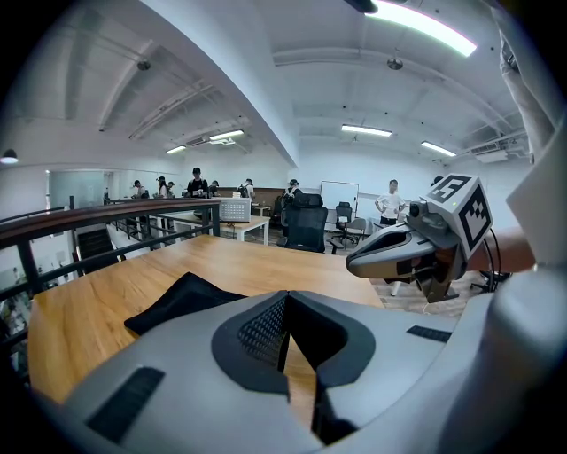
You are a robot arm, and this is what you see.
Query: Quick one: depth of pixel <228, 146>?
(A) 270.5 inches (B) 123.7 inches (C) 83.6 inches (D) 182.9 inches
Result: (D)
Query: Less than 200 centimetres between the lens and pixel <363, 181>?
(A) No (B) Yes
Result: (A)
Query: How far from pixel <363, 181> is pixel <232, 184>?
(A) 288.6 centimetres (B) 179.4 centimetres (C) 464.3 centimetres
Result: (C)
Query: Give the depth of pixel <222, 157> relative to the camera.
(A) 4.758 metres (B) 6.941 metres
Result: (A)
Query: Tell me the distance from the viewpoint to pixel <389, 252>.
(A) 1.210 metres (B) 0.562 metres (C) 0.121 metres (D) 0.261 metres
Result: (C)
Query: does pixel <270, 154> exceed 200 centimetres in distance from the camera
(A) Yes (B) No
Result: (A)
